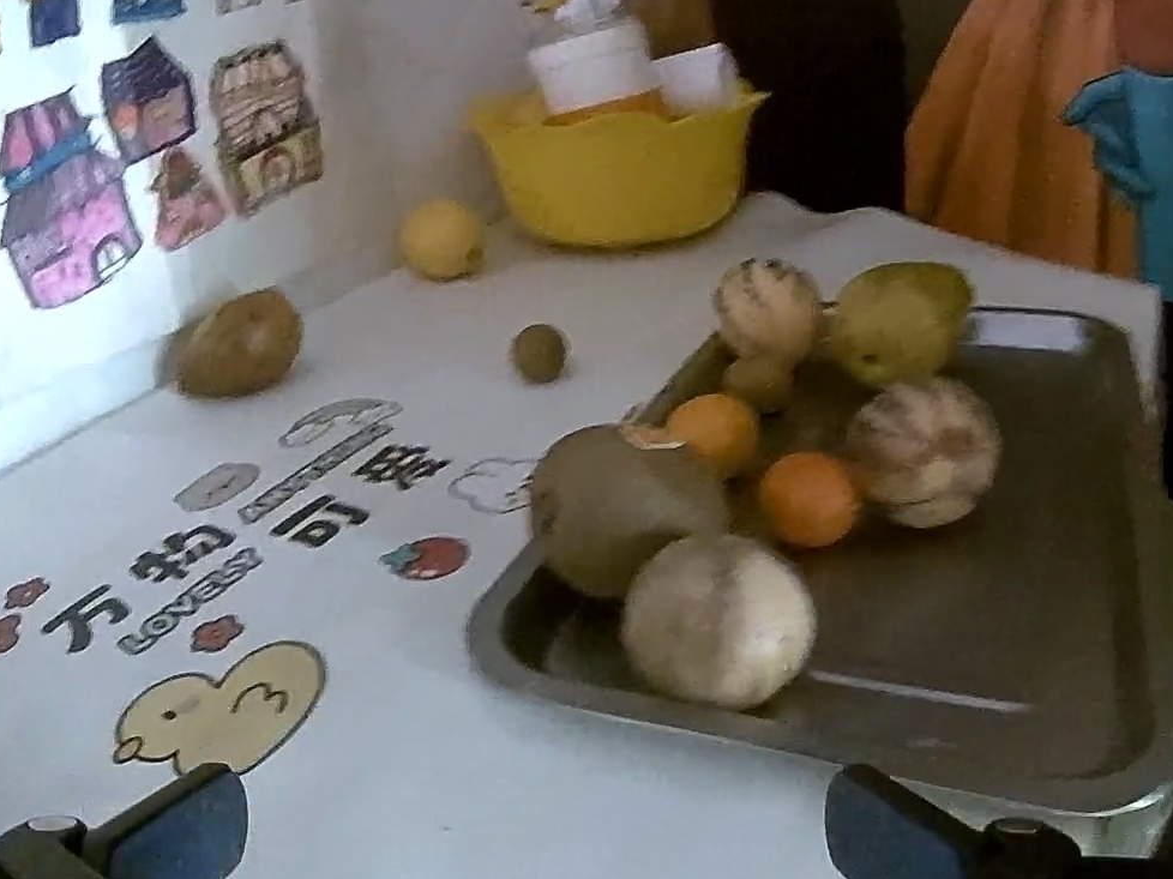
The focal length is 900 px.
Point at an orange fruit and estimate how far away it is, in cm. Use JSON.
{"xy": [808, 495], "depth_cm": 28.0}
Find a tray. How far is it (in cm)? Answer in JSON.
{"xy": [1002, 658], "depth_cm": 23.1}
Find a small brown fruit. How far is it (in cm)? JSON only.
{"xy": [235, 349], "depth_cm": 44.4}
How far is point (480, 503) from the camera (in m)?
0.346
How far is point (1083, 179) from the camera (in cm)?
65.7
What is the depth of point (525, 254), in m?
0.603
